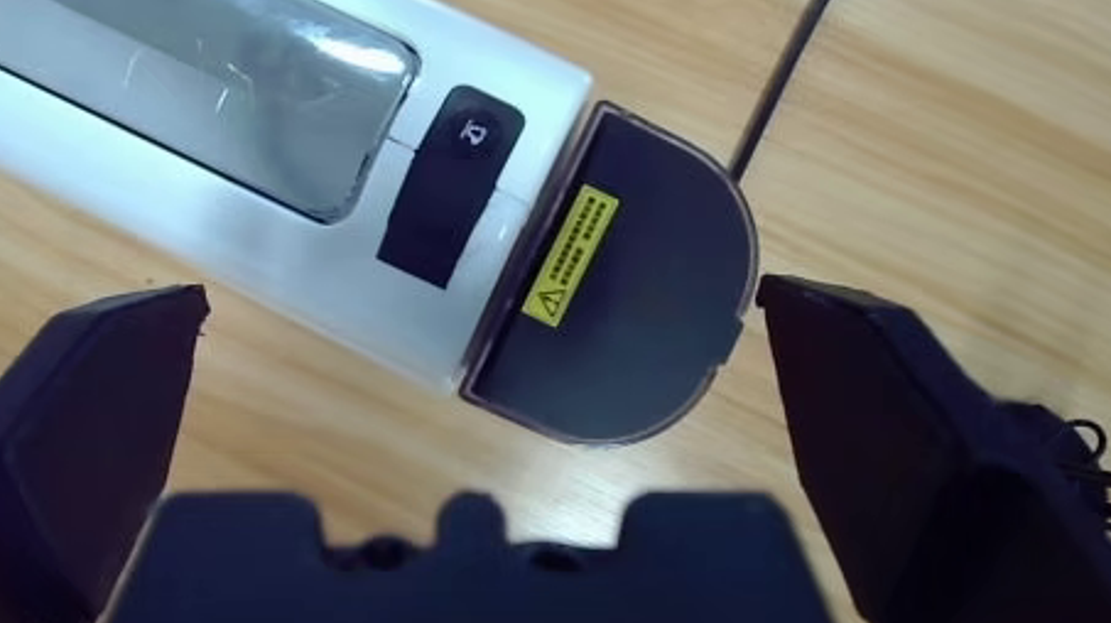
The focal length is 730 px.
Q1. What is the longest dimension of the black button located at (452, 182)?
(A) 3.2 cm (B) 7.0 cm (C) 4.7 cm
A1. (C)

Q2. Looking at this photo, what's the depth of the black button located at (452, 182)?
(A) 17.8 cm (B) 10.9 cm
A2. (A)

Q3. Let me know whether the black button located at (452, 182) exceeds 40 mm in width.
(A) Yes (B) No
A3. (B)

